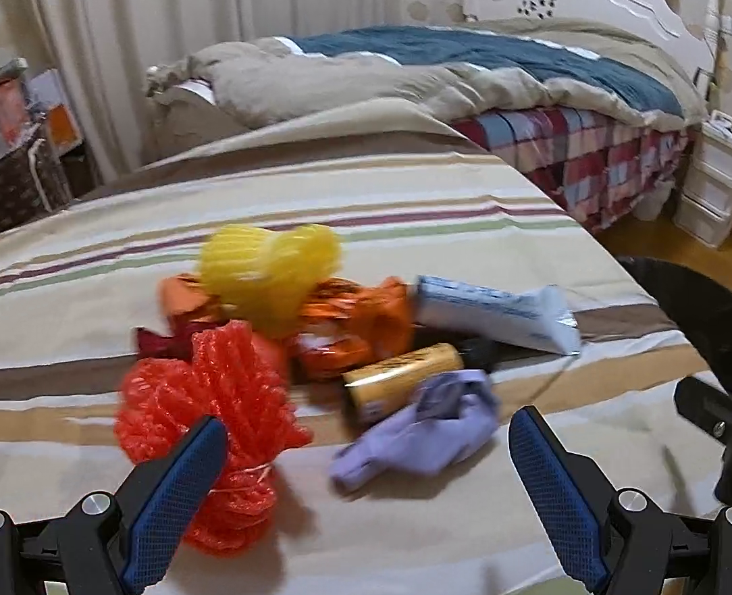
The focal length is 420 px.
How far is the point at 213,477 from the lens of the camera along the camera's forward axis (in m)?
0.099

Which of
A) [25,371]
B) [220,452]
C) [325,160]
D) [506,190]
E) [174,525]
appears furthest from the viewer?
[325,160]

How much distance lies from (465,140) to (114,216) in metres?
0.377

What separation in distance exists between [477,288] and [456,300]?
0.014 m

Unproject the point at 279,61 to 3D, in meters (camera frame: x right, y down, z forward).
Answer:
(-0.169, -0.463, 0.708)

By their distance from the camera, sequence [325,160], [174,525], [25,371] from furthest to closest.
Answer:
[325,160]
[25,371]
[174,525]

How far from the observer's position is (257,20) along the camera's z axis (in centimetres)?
169.1

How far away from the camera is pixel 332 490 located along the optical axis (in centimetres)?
15.3

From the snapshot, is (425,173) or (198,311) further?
(425,173)

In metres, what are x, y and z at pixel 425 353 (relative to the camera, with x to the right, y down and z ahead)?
(0.026, 0.024, 0.178)

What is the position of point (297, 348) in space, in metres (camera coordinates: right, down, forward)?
(-0.031, 0.023, 0.184)

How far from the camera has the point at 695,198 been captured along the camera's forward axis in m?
1.383

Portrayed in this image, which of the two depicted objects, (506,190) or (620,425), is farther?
(506,190)

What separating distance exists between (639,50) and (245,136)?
1814mm

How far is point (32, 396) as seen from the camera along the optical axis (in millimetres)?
186

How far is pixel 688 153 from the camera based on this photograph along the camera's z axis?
52.63 inches

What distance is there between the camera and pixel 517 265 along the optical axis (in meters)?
0.259

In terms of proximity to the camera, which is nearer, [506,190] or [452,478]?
[452,478]

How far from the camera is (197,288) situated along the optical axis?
0.228 m

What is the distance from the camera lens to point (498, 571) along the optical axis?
12.2 cm

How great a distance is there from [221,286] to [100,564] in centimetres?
16.1

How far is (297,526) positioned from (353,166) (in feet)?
1.078

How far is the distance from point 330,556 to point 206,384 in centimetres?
7.8
